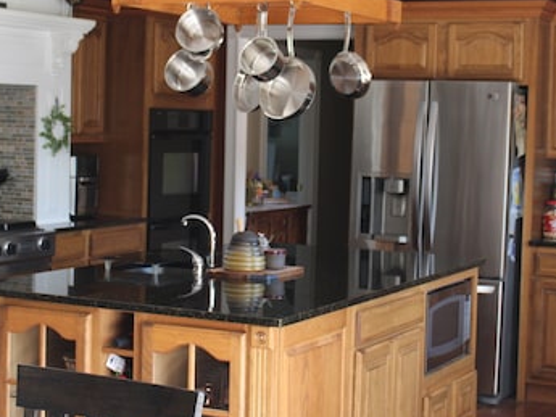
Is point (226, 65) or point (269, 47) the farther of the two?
point (226, 65)

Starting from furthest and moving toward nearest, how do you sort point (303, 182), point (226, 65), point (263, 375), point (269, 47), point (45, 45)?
point (303, 182) > point (226, 65) > point (45, 45) > point (269, 47) > point (263, 375)

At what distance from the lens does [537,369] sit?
7102mm

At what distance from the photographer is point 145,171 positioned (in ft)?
25.4

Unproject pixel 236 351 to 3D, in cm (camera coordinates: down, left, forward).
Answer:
(48, 14, 408)

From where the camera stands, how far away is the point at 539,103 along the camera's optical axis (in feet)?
23.2

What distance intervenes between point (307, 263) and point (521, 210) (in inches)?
82.3

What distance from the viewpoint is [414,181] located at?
703 cm

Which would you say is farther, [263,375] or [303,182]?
[303,182]

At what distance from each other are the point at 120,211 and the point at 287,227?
2597 mm

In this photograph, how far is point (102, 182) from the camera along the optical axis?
313 inches

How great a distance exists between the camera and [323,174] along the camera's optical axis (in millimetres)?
10597

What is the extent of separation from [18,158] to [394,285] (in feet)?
9.89

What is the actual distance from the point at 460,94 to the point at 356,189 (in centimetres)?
83

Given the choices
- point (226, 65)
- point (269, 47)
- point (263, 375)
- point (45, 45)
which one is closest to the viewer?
point (263, 375)

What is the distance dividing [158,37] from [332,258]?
9.41ft

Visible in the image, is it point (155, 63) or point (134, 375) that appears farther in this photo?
point (155, 63)

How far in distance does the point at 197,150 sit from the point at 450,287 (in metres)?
3.00

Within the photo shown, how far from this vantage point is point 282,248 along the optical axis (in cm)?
565

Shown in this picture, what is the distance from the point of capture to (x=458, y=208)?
696cm

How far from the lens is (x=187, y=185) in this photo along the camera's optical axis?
26.8 feet

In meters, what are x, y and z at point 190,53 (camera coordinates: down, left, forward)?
(-0.65, 0.37, 5.08)

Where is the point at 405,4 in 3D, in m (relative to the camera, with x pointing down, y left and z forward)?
(-1.21, -0.75, 7.16)
